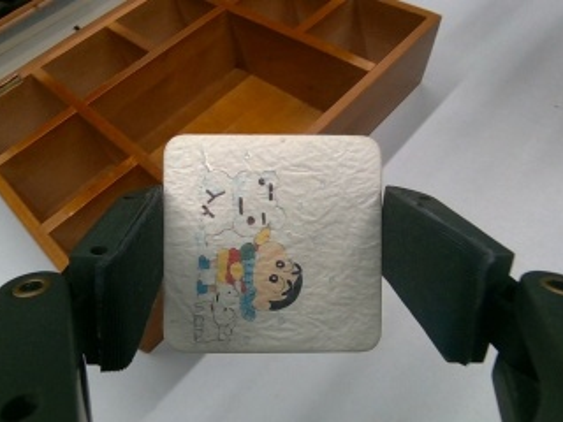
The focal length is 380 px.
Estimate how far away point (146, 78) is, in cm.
25.1
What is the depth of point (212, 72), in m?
0.291
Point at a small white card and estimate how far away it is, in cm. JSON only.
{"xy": [271, 282], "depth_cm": 9.2}
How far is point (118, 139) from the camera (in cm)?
21.1
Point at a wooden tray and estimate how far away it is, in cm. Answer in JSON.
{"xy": [178, 65], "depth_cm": 26.4}
